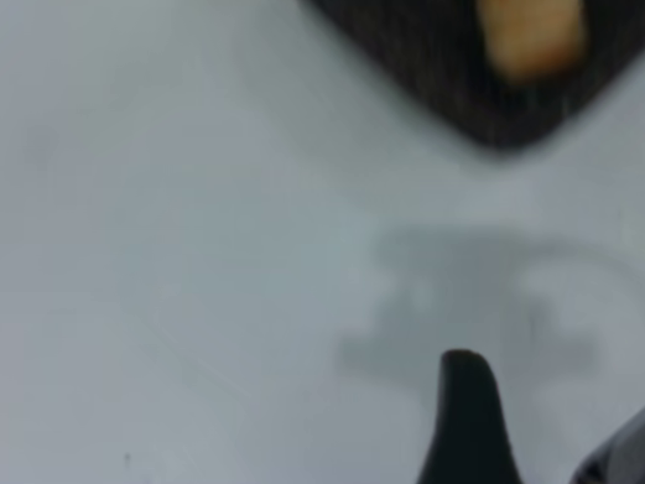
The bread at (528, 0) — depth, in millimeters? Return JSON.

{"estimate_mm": 438}

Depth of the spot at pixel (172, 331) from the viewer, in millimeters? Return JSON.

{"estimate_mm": 547}

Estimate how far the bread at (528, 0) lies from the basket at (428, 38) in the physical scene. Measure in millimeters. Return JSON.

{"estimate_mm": 72}

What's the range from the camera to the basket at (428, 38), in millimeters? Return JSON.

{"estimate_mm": 488}

